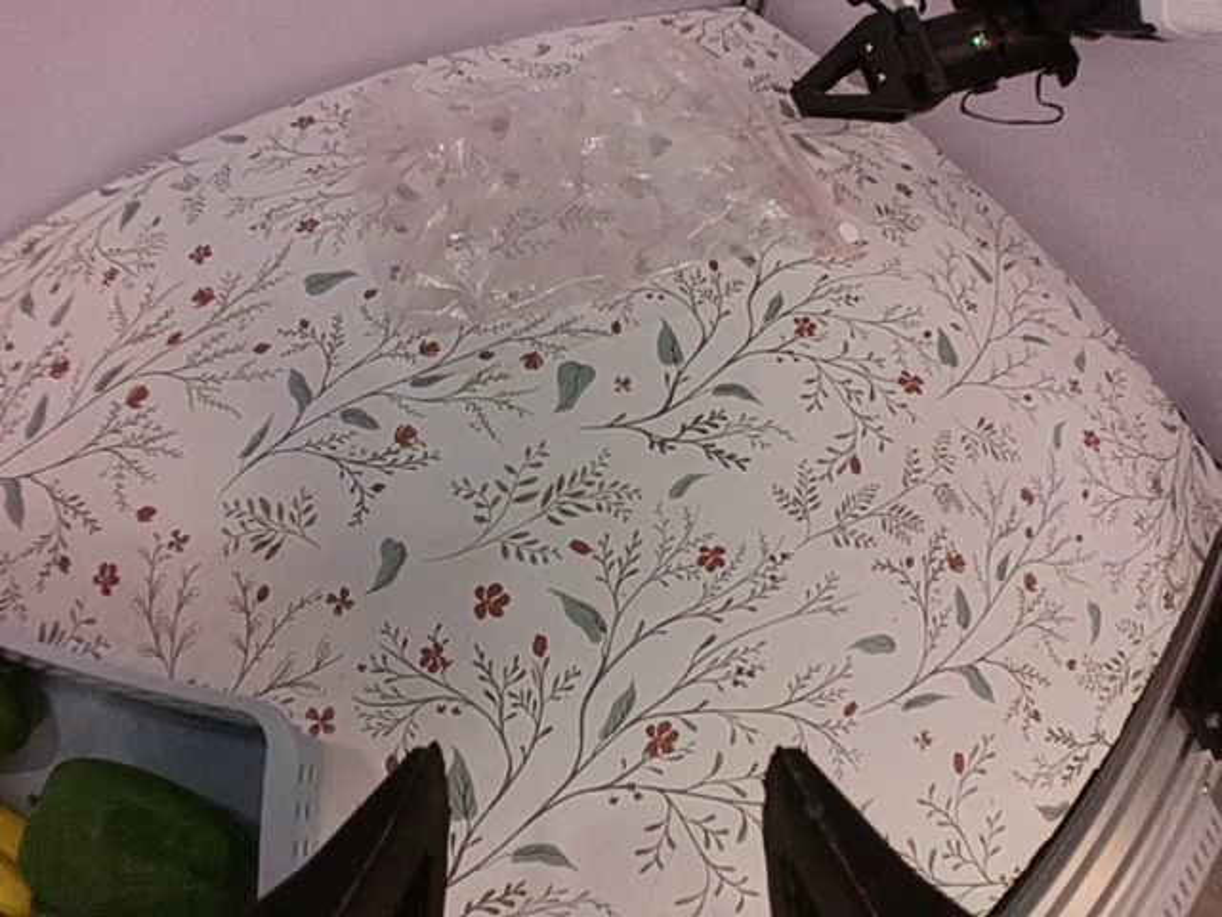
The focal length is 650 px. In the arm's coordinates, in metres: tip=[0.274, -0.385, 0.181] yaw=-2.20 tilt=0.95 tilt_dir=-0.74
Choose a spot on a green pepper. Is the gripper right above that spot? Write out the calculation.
Green pepper: at (121, 841)
Going straight down, the gripper lands at: (545, 774)
Offset right in the image ~ -0.155 m
Offset up in the image ~ -0.046 m
Image right, in the arm's axes = (cos(yaw), sin(yaw)) = (cos(-2.20), sin(-2.20)) = (-0.589, -0.808)
Image up, in the arm's axes = (-sin(yaw), cos(yaw)) = (0.808, -0.589)
Move = offset right * image right + offset up * image up = -0.155 * (-0.589, -0.808) + (-0.046) * (0.808, -0.589) = (0.054, 0.152) m
Target = tip + move = (0.274, -0.385) + (0.054, 0.152) = (0.328, -0.233) m
Length of the move = sqrt(0.054**2 + 0.152**2) = 0.161 m
Lined up (within 0.02 m)? 0.161 >= 0.02, so no
